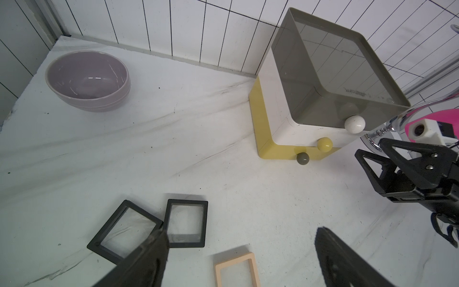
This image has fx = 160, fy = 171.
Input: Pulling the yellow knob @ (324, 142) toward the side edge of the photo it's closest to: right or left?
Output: right
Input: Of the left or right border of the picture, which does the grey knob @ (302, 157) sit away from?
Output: left
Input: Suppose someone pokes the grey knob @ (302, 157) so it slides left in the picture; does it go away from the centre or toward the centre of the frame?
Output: toward the centre
